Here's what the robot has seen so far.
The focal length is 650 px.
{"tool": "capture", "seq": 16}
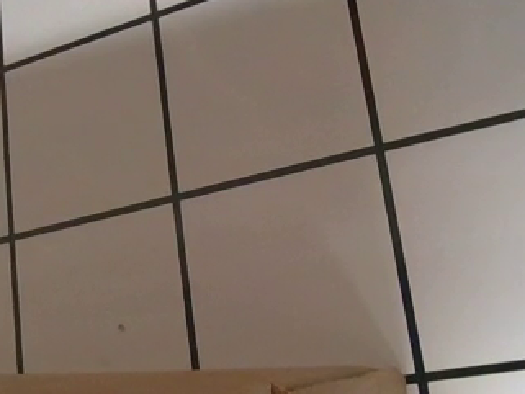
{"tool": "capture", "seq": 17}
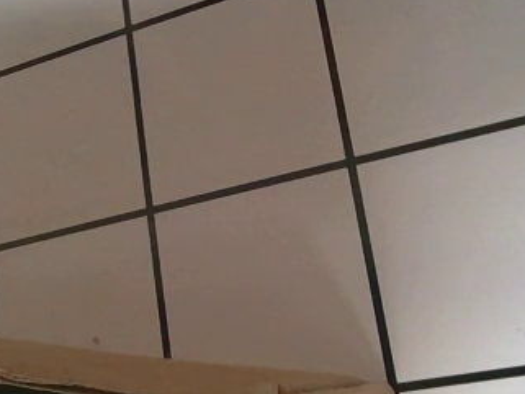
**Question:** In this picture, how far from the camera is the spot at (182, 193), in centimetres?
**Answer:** 31.5 cm or so.

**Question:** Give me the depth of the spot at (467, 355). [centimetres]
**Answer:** 26.1 cm from the camera.

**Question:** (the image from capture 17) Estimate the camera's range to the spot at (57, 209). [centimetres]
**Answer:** Estimated at 33.3 cm.

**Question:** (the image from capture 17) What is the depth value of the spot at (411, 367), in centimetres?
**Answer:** Maybe 26.6 cm.

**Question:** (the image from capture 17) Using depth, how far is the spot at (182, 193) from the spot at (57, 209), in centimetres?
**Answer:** Close to 7.1 cm.

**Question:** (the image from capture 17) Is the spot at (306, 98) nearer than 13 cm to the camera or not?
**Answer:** no

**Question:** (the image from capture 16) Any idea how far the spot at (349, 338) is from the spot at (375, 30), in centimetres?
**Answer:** Just about 13.9 cm.

